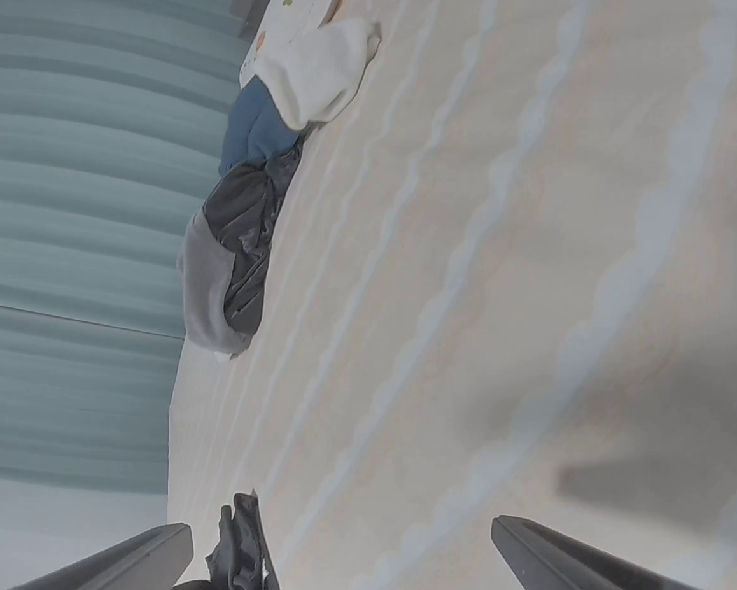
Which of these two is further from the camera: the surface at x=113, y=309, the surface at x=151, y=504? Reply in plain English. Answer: I'd go with the surface at x=151, y=504.
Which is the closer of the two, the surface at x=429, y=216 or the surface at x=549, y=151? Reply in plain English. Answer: The surface at x=549, y=151 is the nearer one.
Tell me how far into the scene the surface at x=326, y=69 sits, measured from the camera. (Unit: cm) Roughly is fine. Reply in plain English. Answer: 33 cm from the camera.
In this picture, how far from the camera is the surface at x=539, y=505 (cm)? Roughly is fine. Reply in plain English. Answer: 10 cm or so.
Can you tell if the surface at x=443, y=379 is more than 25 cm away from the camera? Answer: no
